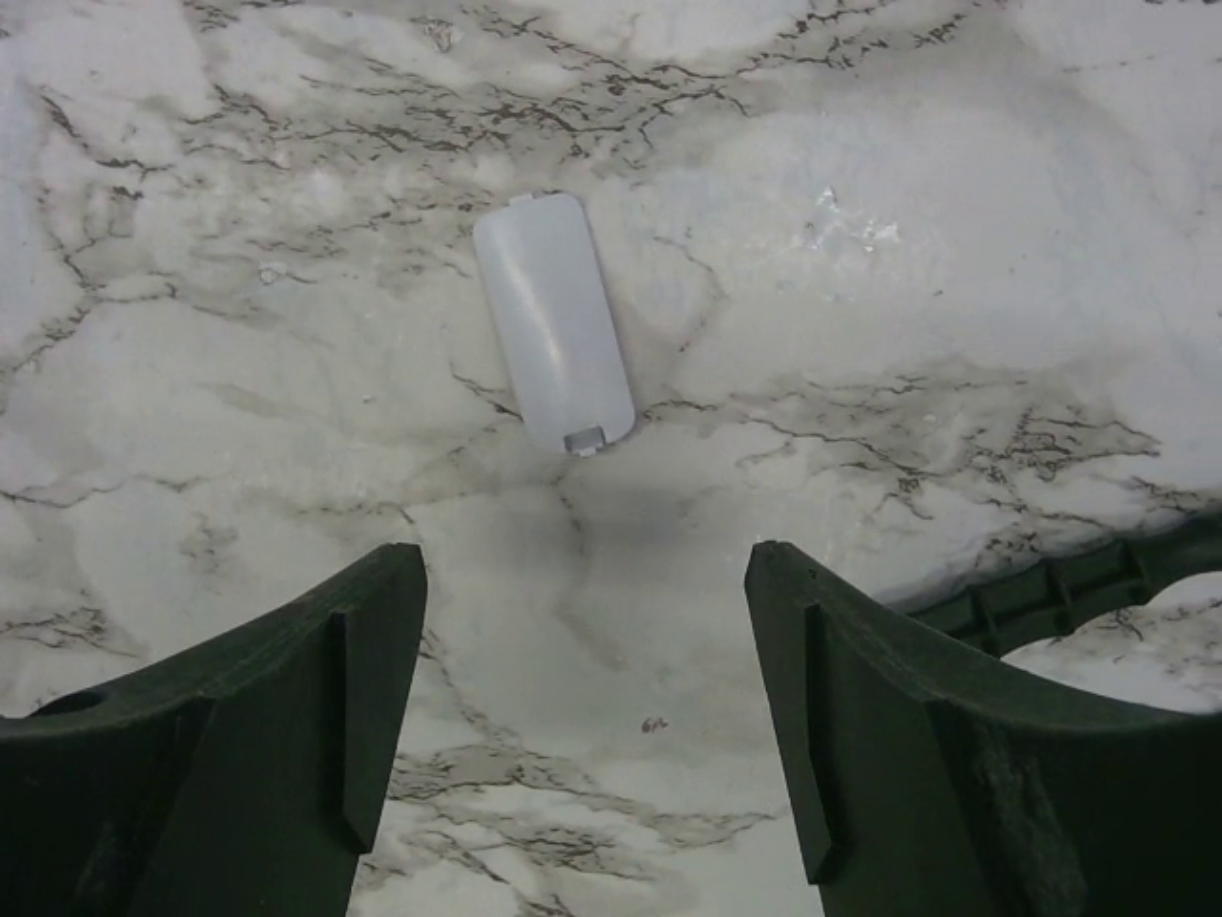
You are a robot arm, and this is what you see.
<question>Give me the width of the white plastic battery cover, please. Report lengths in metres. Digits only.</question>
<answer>0.028</answer>
